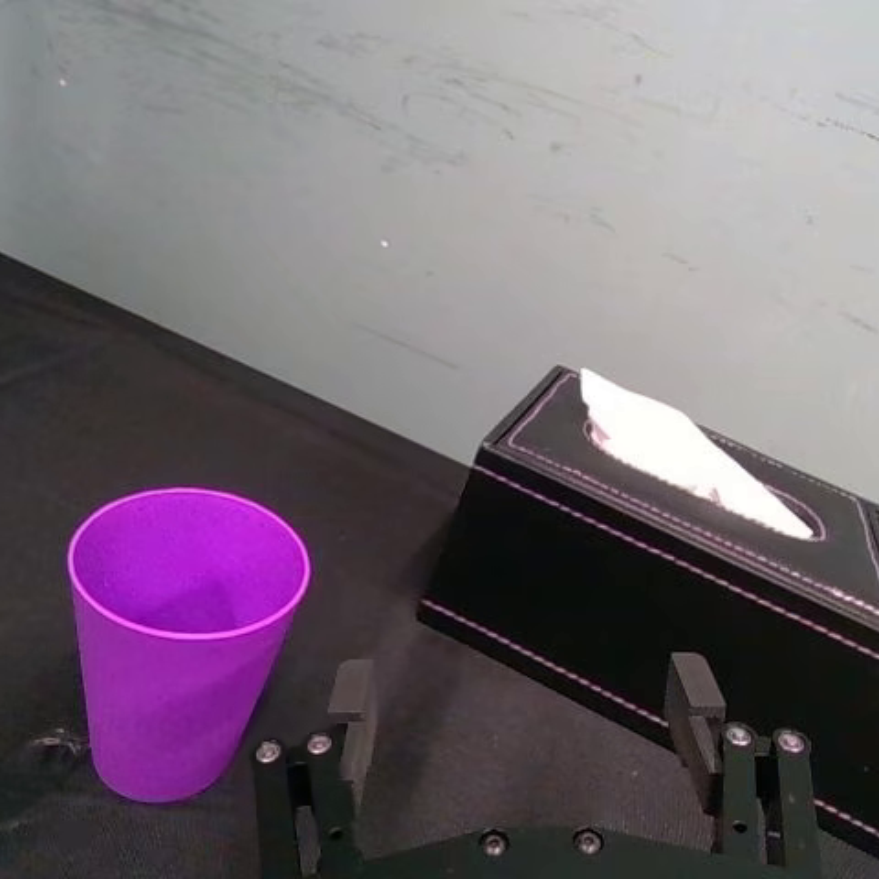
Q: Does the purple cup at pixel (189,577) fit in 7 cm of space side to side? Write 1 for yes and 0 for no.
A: 1
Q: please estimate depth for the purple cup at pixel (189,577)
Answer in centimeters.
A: 24.2 cm from the camera.
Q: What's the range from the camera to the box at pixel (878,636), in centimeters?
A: Somewhere near 25.6 cm.
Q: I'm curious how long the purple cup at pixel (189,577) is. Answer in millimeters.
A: I'd guess 94 mm.
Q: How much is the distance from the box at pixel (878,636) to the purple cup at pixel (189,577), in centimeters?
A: About 24.2 cm.
